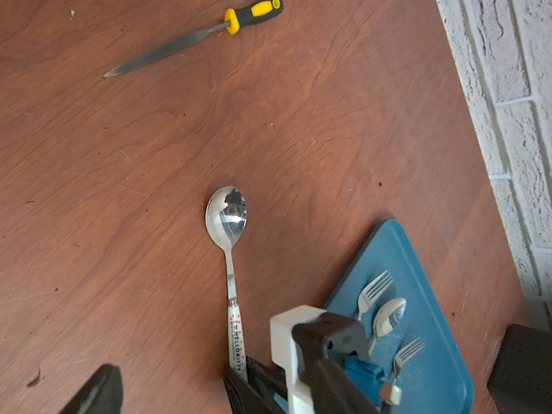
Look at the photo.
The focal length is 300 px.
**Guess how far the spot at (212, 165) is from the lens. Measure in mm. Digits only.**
248

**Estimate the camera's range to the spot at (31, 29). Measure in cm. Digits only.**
16.1

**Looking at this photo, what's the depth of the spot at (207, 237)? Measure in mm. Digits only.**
247

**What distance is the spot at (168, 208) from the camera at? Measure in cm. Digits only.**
22.4

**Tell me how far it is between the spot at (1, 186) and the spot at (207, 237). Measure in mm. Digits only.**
147

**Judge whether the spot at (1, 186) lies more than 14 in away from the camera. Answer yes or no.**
No.

